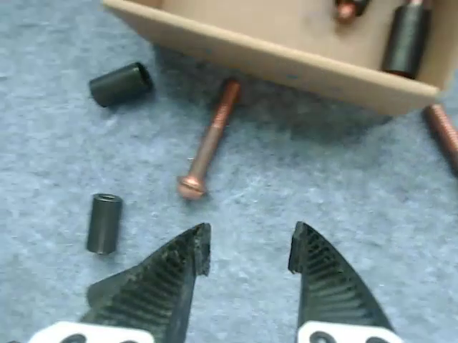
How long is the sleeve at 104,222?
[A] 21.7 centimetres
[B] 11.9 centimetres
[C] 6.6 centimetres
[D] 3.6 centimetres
D

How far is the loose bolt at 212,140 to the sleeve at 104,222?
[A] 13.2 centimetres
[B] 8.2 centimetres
B

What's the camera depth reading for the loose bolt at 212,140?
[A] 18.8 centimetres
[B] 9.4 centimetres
A

